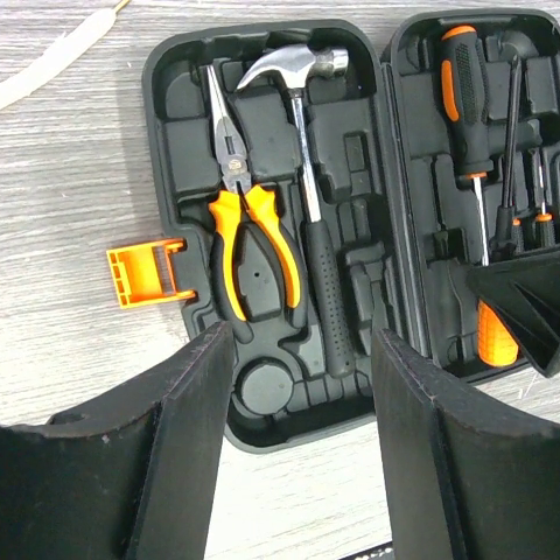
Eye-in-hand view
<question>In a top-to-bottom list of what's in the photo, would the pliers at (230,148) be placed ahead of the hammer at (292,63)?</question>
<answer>No.</answer>
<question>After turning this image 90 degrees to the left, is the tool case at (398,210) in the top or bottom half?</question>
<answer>Top.</answer>
